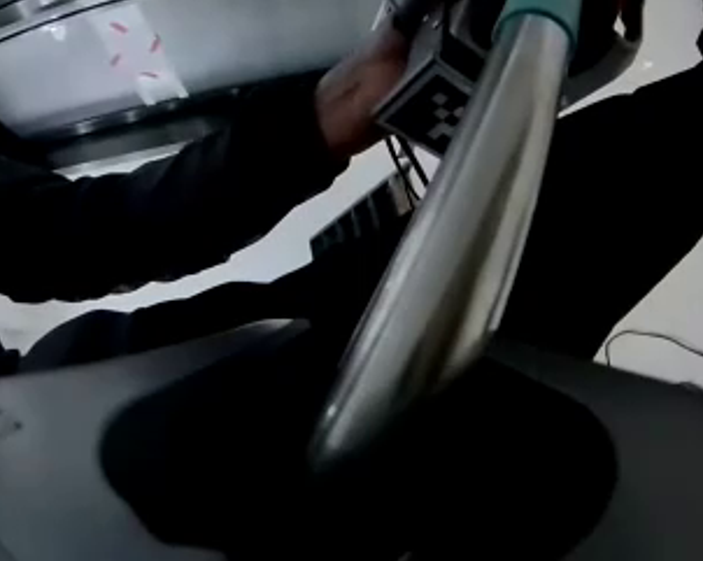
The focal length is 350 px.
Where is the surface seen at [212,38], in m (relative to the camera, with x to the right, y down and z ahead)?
(-0.631, -1.015, 1.223)

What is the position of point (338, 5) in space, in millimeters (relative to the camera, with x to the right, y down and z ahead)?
(-59, -1148, 1181)

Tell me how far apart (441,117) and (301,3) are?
1.397 meters

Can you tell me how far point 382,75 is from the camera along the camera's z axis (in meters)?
0.222

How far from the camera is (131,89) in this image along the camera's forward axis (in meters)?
1.412

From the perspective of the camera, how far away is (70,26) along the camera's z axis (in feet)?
3.136

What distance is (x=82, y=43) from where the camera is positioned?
3.462ft

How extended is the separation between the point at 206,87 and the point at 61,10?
780mm

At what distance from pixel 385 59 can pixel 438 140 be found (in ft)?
0.242

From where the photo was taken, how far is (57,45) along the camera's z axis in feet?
3.359

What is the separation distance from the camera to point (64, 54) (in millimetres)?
1085

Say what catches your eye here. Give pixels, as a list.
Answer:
- handle [457,217]

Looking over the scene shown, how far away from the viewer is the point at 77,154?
64.77 inches

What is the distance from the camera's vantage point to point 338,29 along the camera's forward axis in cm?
131.9
